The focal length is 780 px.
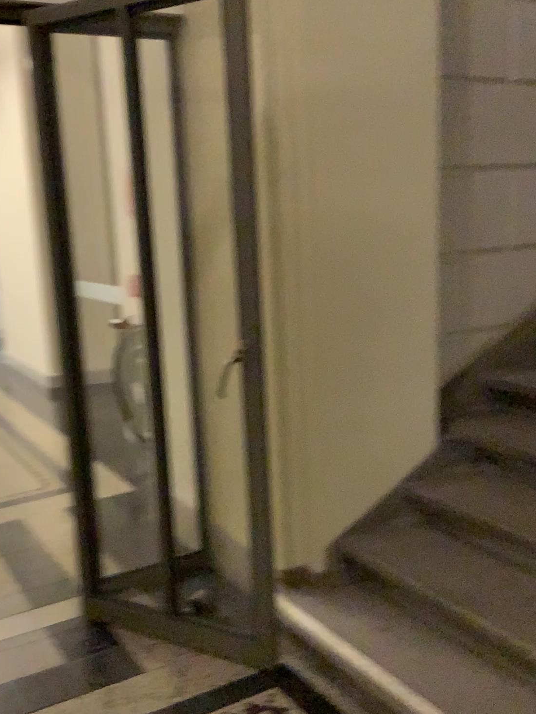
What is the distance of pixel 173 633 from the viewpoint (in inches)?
106

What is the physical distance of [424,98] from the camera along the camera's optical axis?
269 centimetres

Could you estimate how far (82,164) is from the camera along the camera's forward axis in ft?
15.4

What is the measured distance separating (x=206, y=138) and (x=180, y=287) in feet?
2.11

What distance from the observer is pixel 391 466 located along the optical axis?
9.53 ft

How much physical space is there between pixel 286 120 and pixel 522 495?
4.80ft

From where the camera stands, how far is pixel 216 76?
8.93ft

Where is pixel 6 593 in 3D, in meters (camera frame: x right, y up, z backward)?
(-1.04, -0.94, -3.08)

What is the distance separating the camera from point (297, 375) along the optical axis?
8.57 feet

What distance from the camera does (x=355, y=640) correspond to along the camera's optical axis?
2.39m

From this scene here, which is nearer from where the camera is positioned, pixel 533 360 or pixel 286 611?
pixel 286 611

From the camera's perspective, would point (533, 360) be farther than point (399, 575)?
Yes

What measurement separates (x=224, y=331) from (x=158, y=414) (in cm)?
38

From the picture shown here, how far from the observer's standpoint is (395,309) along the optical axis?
2.80 metres

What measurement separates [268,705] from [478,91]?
98.7 inches

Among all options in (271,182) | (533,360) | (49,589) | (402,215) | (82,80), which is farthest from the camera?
(82,80)

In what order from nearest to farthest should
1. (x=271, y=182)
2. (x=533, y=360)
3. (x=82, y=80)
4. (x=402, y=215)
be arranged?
(x=271, y=182) < (x=402, y=215) < (x=533, y=360) < (x=82, y=80)

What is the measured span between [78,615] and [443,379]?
5.78 ft

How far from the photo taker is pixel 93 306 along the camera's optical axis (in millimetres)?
4822

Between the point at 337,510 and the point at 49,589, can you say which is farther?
the point at 49,589

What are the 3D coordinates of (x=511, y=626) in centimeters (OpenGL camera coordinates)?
(68, -75, -219)

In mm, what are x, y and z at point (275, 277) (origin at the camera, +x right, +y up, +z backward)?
(24, 262, -2548)

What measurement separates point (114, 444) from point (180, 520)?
139 cm
